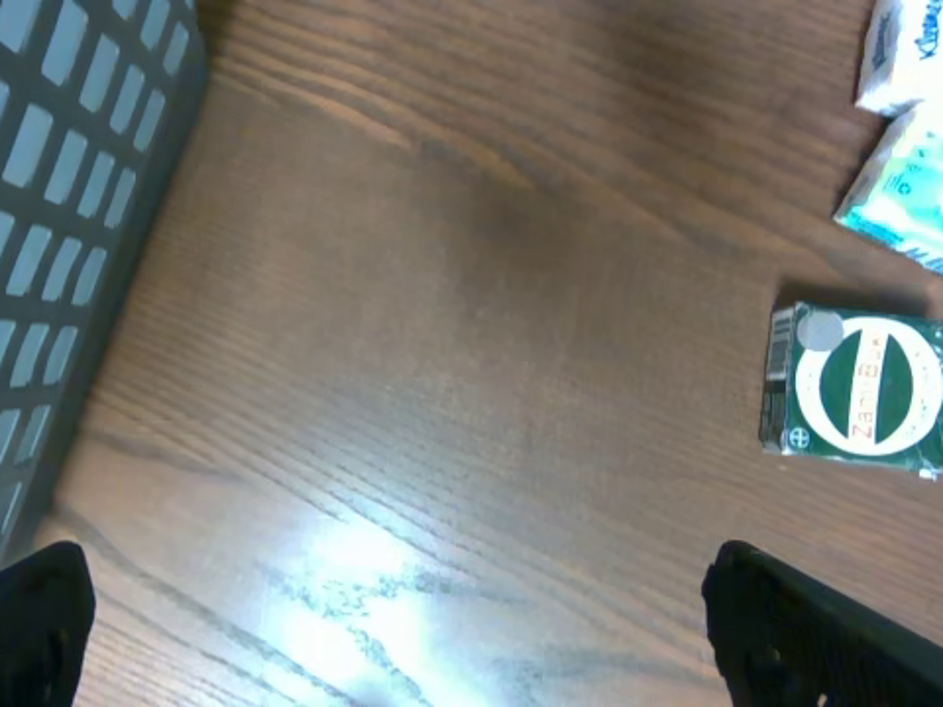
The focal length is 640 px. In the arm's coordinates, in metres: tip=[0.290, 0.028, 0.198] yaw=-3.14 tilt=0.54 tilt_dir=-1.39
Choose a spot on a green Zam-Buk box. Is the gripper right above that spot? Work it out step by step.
Green Zam-Buk box: pixel (861, 366)
Where the gripper would land: (434, 461)
Gap right in the picture ≈ 0.174 m
Gap up in the picture ≈ 0.045 m
Picture right, in the arm's axes = (cos(yaw), sin(yaw)) = (cos(-3.14), sin(-3.14)) = (-1.000, -0.002)
Picture up, in the arm's axes = (-sin(yaw), cos(yaw)) = (0.002, -1.000)
Move = gap right × picture right + gap up × picture up = 0.174 × (-1.000, -0.002) + 0.045 × (0.002, -1.000) = (-0.174, -0.045) m
New position = tip + move = (0.290, 0.028) + (-0.174, -0.045) = (0.116, -0.017) m
Distance to move = √((-0.174)² + (-0.045)²) = 0.180 m
Lined up (within 0.02 m)? 0.180 ≥ 0.02, so no
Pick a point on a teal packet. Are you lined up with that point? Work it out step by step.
Teal packet: pixel (930, 199)
Where the gripper would land: (434, 461)
Gap right in the picture ≈ 0.199 m
Gap up in the picture ≈ 0.112 m
Picture right, in the arm's axes = (cos(yaw), sin(yaw)) = (cos(-3.14), sin(-3.14)) = (-1.000, -0.002)
Picture up, in the arm's axes = (-sin(yaw), cos(yaw)) = (0.002, -1.000)
Move = gap right × picture right + gap up × picture up = 0.199 × (-1.000, -0.002) + 0.112 × (0.002, -1.000) = (-0.199, -0.112) m
New position = tip + move = (0.290, 0.028) + (-0.199, -0.112) = (0.091, -0.084) m
Distance to move = √((-0.199)² + (-0.112)²) = 0.228 m
Lined up (within 0.02 m)? 0.228 ≥ 0.02, so no
